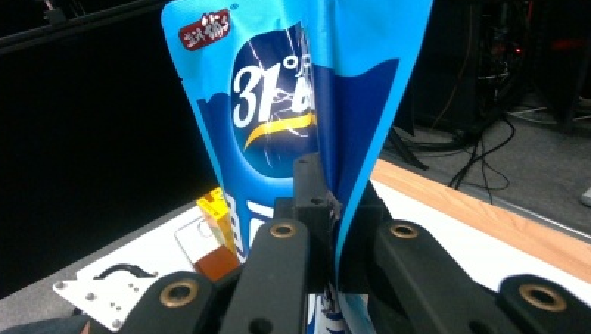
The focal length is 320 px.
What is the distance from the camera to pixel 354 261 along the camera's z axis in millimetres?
84

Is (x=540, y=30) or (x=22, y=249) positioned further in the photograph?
(x=540, y=30)

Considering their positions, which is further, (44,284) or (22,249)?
(44,284)

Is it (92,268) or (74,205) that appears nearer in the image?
(92,268)

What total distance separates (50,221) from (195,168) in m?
0.57

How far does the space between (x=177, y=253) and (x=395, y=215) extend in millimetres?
363

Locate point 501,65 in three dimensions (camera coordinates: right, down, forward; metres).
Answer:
(1.077, -0.532, 1.668)

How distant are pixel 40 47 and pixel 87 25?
5.78 inches

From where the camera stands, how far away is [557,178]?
1.34 metres

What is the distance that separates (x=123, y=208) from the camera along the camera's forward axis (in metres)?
1.33

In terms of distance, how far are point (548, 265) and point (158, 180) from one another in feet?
4.32

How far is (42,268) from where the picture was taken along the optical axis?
4.156 ft

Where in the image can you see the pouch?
(298,100)

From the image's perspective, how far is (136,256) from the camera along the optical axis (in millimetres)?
553

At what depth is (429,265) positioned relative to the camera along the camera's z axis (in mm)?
61

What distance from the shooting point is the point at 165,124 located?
1.25m

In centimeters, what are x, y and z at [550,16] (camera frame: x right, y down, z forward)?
(123.4, -72.9, 154.9)

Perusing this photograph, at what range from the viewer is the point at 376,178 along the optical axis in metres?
0.62
